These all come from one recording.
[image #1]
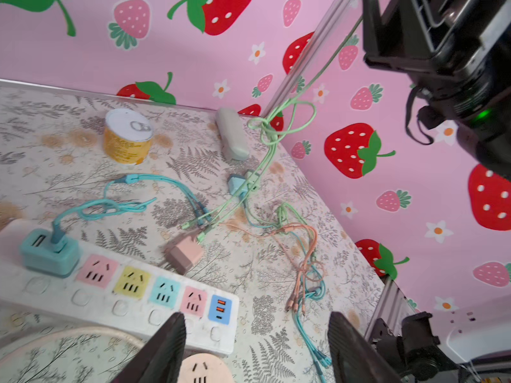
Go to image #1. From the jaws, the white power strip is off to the left as seen in the photo.
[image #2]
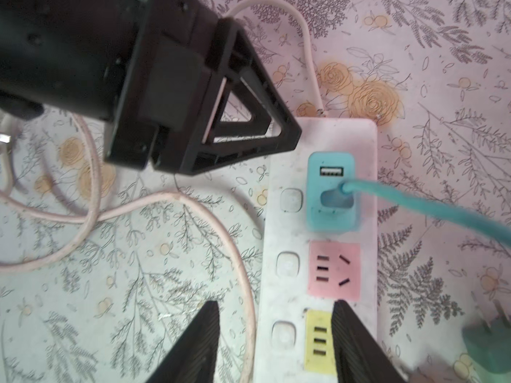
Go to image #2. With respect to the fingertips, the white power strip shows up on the right side of the frame.
